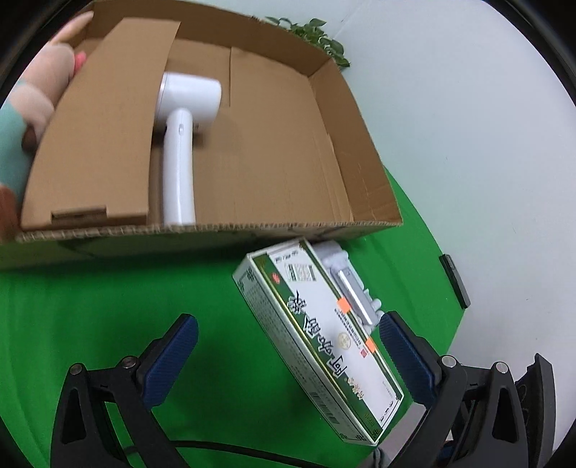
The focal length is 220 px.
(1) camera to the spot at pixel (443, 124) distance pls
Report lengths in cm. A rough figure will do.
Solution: 53 cm
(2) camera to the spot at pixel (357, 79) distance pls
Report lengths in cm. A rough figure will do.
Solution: 74 cm
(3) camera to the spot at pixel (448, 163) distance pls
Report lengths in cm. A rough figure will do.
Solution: 55 cm
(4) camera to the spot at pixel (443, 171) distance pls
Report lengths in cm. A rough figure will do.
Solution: 58 cm
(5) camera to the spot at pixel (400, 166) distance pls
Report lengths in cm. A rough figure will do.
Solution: 70 cm
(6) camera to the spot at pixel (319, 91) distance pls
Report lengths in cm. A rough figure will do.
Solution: 36 cm
